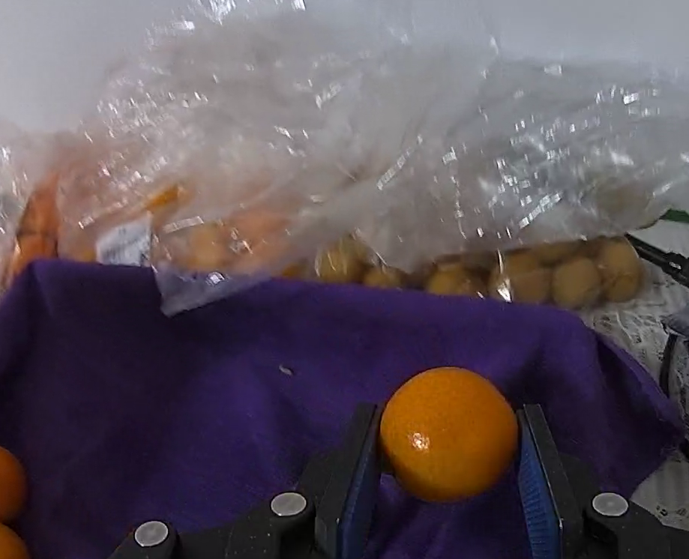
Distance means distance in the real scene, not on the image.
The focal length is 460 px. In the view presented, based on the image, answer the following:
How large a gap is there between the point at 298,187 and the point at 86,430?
0.524 ft

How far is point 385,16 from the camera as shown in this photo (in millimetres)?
157

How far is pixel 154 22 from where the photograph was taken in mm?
240

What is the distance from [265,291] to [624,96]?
0.497ft

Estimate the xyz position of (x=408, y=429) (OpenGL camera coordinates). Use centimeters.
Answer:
(1.4, -3.4, -10.0)

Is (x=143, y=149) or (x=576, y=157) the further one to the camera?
(x=143, y=149)

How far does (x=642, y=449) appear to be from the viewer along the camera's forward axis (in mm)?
132

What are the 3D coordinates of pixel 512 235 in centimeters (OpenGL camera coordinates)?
(5.0, 1.3, -13.1)

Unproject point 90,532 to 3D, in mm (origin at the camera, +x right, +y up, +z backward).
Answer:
(-122, -108, -163)

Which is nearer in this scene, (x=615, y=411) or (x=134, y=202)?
(x=615, y=411)

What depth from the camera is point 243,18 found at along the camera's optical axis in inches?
7.37

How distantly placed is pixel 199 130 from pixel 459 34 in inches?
5.85

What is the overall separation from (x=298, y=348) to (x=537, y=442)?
0.121 metres

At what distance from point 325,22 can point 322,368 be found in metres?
0.144

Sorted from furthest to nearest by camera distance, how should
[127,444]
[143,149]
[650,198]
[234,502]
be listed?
[143,149], [127,444], [234,502], [650,198]

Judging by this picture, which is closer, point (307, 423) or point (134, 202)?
point (307, 423)

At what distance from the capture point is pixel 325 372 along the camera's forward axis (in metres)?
0.188

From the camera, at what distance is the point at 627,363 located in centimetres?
14.0

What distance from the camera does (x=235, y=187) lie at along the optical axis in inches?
8.60

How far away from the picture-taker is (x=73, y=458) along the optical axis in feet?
0.623

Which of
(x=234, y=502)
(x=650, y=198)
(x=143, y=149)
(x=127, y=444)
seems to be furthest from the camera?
(x=143, y=149)

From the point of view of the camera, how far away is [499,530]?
124 millimetres

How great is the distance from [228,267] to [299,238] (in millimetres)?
35
